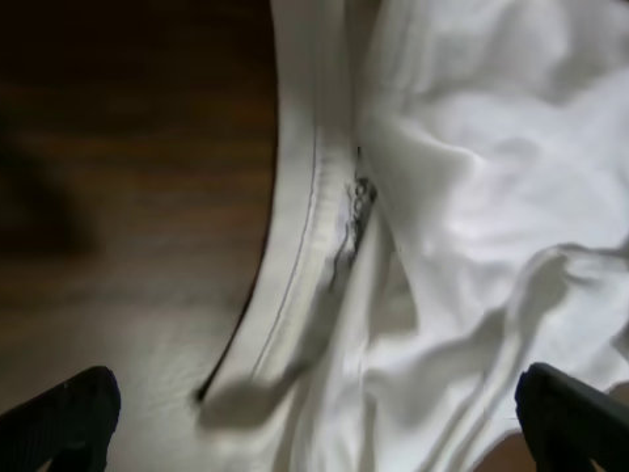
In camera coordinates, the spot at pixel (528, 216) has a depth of 6.3 in.
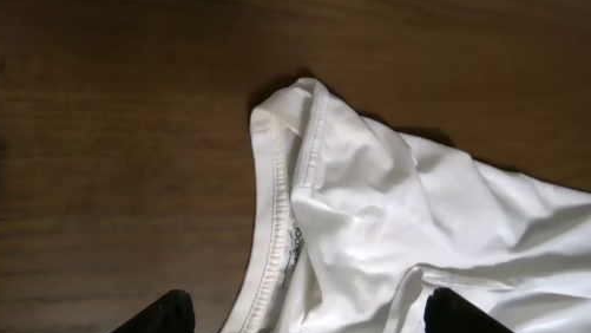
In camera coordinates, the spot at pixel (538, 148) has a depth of 14.0 in.
